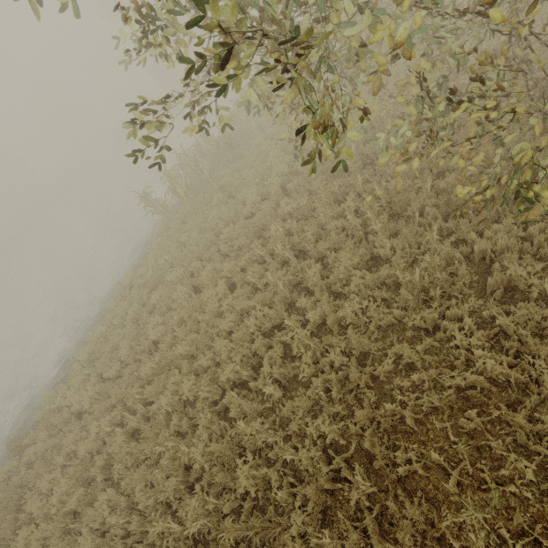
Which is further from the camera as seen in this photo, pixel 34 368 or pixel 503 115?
pixel 34 368

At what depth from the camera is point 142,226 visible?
53.5ft

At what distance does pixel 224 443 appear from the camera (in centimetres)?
530

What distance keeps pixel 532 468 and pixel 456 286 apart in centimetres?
267

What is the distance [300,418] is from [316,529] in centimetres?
171

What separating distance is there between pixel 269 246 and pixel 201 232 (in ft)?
15.4

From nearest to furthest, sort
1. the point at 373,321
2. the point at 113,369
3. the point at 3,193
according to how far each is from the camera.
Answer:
the point at 373,321, the point at 113,369, the point at 3,193

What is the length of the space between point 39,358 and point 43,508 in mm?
8511

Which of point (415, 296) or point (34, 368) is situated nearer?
point (415, 296)

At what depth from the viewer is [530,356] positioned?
3.74m

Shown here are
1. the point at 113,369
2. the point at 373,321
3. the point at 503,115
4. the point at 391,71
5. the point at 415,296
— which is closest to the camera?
the point at 503,115

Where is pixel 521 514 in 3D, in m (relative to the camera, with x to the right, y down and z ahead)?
(2.89, 2.80, 3.30)

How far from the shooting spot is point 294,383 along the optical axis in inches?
229

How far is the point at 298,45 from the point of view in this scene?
2.19 m

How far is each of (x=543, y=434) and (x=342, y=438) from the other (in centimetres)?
266

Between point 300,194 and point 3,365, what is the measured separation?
19271 mm

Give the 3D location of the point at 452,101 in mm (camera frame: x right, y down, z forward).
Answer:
(2182, -2117, 3471)

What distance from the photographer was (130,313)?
32.2 ft

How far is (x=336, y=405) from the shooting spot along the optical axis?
14.7ft

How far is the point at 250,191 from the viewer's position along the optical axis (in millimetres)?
10232

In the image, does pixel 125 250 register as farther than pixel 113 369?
Yes
